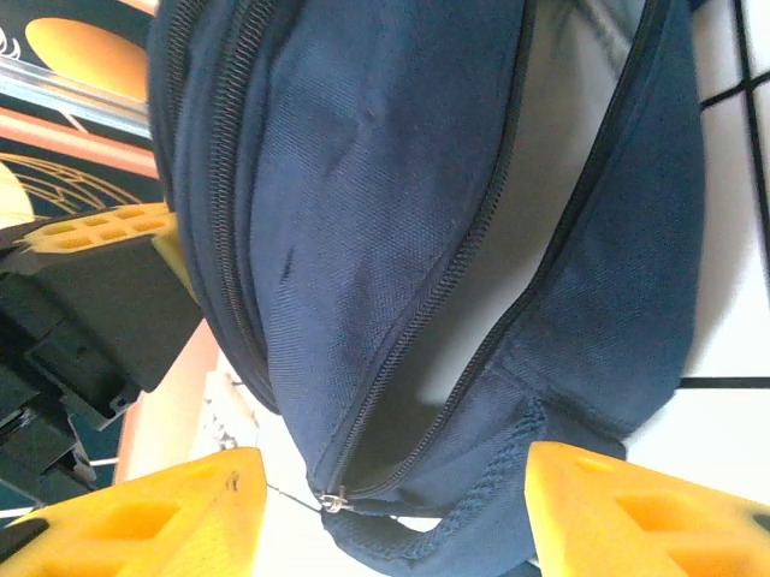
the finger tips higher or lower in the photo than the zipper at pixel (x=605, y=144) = lower
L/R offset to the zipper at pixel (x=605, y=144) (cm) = 6 to the right
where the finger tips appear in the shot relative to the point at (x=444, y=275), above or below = below
